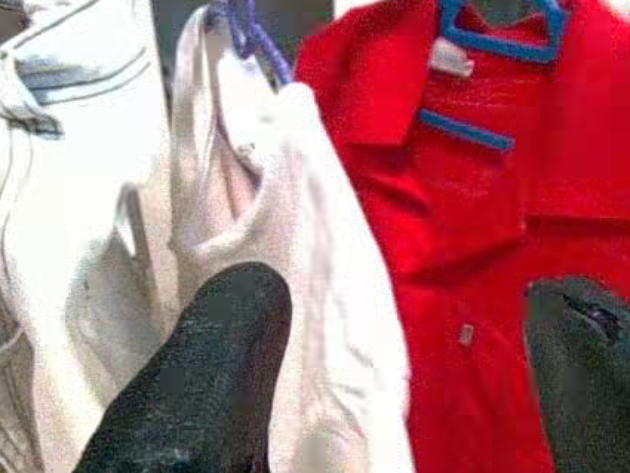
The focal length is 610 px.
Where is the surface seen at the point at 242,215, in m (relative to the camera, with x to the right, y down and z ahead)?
(-0.036, -0.010, 0.310)

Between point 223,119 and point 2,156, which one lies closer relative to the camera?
point 2,156

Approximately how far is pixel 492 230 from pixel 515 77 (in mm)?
81

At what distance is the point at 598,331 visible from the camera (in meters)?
0.076

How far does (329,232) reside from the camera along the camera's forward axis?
261 mm

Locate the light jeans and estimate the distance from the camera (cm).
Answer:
[40, 190], 24.1 cm

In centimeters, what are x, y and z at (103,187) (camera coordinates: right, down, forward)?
(-8.9, -2.0, 26.2)

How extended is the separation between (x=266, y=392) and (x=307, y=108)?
7.68 inches

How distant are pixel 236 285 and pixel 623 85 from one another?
242mm

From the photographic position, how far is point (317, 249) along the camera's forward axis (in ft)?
0.881

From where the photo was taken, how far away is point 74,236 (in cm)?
24.9

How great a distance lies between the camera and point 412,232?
1.187ft

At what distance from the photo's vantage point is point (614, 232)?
0.932 ft

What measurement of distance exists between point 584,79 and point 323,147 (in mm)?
128

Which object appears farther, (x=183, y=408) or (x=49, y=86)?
(x=49, y=86)

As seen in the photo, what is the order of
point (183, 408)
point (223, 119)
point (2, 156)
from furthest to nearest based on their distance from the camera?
point (223, 119) → point (2, 156) → point (183, 408)

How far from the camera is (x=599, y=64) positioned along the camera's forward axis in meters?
0.271

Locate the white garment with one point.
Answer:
(306, 295)

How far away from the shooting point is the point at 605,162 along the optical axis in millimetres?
276
